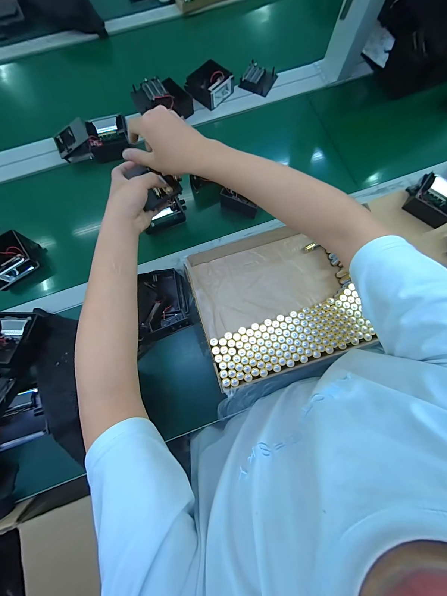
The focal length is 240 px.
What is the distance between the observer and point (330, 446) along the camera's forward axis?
20.7 centimetres

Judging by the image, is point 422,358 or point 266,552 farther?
point 422,358

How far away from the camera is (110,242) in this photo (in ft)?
1.136

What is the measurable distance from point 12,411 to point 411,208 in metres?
0.857

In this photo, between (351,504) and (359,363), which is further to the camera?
(359,363)

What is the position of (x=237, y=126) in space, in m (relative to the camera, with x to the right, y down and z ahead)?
(0.045, -0.551, 0.768)

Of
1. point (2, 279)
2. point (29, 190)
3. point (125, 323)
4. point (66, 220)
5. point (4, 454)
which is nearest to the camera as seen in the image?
point (125, 323)

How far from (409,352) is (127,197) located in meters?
0.408

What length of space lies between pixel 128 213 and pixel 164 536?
1.245 feet

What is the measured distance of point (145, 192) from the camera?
37.7cm

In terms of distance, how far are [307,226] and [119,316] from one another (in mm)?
292

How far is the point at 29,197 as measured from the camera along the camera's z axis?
914 millimetres

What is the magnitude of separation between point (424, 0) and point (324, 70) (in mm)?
197

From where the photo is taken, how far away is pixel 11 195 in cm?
86.5

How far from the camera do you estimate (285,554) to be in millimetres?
164

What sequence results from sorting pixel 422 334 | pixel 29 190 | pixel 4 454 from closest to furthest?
pixel 422 334 < pixel 4 454 < pixel 29 190

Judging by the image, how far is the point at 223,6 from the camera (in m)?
0.678

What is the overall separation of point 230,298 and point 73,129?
0.529 m

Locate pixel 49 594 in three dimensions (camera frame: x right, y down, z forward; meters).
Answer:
(-0.275, 0.467, 0.376)

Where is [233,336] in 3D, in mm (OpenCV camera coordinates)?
(17, 68, 419)

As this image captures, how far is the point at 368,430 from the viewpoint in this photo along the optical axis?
20.6 centimetres

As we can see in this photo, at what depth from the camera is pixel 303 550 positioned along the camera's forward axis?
6.28 inches

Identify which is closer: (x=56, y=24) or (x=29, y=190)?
(x=56, y=24)
